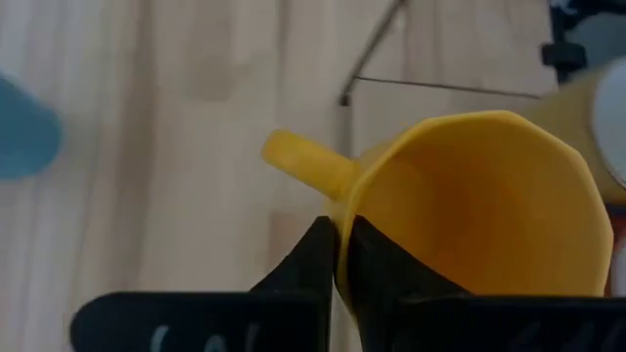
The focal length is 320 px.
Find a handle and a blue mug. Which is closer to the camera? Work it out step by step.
Handle: pixel (296, 155), depth ≈ 10.3 cm
Blue mug: pixel (29, 121), depth ≈ 23.5 cm
Comparison: 10.3 < 23.5
Answer: handle
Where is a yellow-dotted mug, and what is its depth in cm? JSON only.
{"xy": [474, 190], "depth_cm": 13.8}
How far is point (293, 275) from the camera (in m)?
0.066
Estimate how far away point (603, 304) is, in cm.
3.6
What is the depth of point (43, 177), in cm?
27.1
